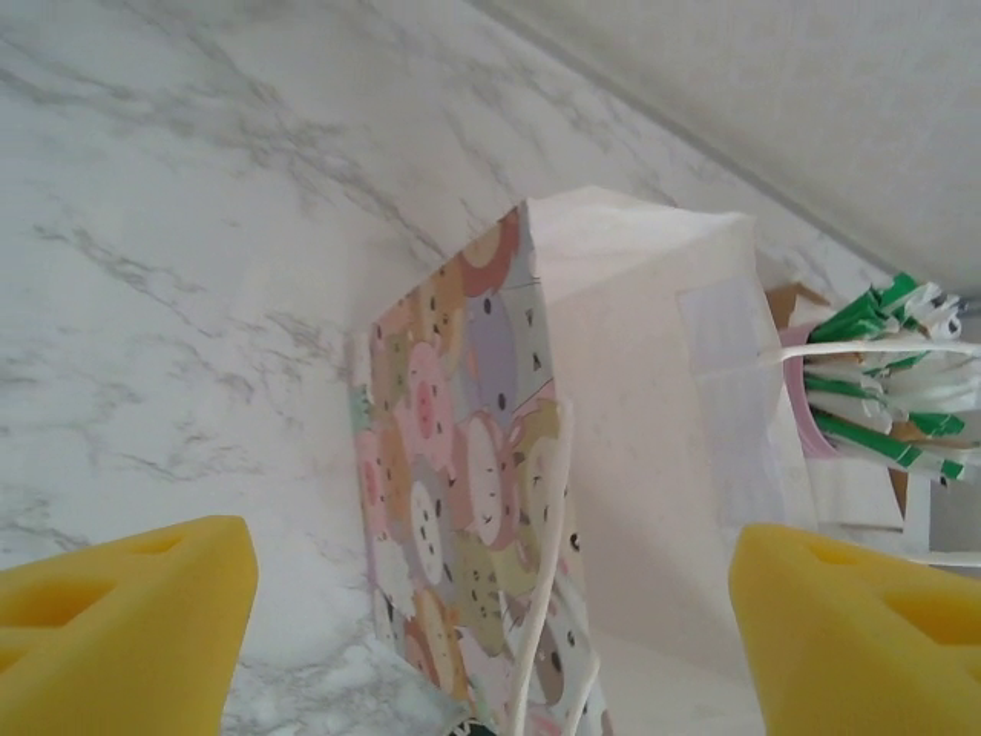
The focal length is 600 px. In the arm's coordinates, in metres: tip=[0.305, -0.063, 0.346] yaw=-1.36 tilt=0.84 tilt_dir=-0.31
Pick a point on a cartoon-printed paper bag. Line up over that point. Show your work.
Cartoon-printed paper bag: at (492, 537)
Where the gripper would land: (244, 497)
Error right in the image ≈ 0.069 m
Error up in the image ≈ -0.010 m
Image right, in the arm's axes = (cos(yaw), sin(yaw)) = (cos(-1.36), sin(-1.36)) = (0.209, -0.978)
Image up, in the arm's axes = (-sin(yaw), cos(yaw)) = (0.978, 0.209)
Move = error right × image right + error up × image up = 0.069 × (0.209, -0.978) + (-0.010) × (0.978, 0.209) = (0.005, -0.070) m
Target = tip + move = (0.305, -0.063) + (0.005, -0.070) = (0.310, -0.133) m
Length of the move = √(0.005² + (-0.070)²) = 0.070 m
Lined up to begin with (within 0.02 m)? 0.070 ≥ 0.02, so no
